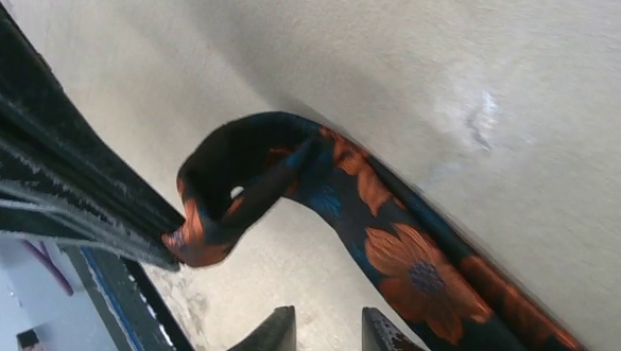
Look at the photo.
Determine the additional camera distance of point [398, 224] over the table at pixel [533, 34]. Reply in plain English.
The additional distance from the camera to point [398, 224], beyond the table at pixel [533, 34], is 3.5 cm.
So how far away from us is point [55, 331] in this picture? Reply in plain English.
From the lens, point [55, 331] is about 63.8 cm away.
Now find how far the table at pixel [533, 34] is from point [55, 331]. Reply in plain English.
The distance separating point [55, 331] and the table at pixel [533, 34] is roughly 71.0 cm.
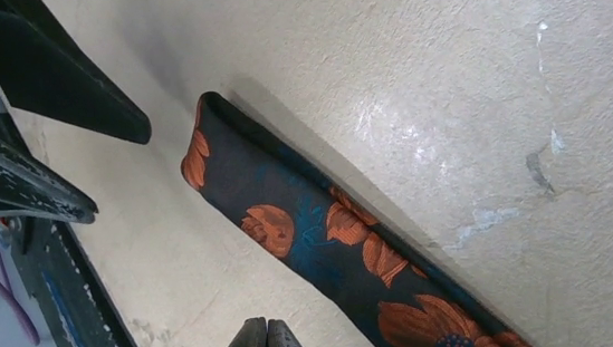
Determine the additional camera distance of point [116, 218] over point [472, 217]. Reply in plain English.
The additional distance from the camera to point [116, 218], beyond point [472, 217], is 17.3 cm.
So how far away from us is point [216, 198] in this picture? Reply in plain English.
From the lens, point [216, 198] is about 18.1 cm away.
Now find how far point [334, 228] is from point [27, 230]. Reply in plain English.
The distance separating point [27, 230] and point [334, 228] is roughly 39.5 cm.
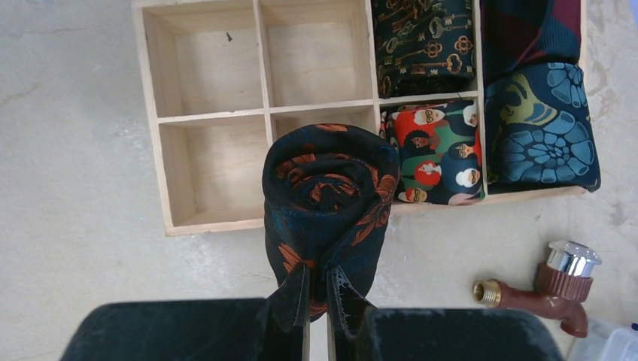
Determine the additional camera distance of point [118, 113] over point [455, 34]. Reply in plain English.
The additional distance from the camera to point [118, 113], beyond point [455, 34], is 6.9 cm.
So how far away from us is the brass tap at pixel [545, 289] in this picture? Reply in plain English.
From the lens, the brass tap at pixel [545, 289] is about 28.5 cm away.
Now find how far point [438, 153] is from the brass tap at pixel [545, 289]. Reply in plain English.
The distance separating the brass tap at pixel [545, 289] and point [438, 153] is roughly 18.4 cm.
